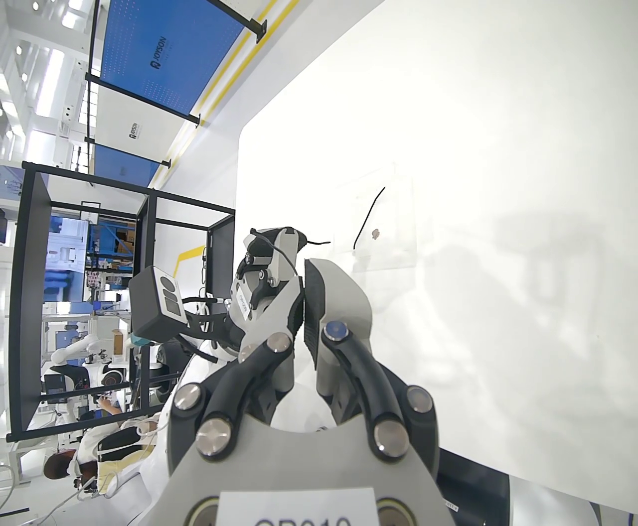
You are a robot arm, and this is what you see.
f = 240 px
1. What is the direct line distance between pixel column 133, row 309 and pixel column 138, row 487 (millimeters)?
Straight-line distance, pixel column 133, row 309 to pixel column 138, row 487: 345 mm.
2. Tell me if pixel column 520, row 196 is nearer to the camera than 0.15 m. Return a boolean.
false
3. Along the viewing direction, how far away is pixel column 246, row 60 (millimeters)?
The distance between the lens and pixel column 246, row 60 is 2241 mm.
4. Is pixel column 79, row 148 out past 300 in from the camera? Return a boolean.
false
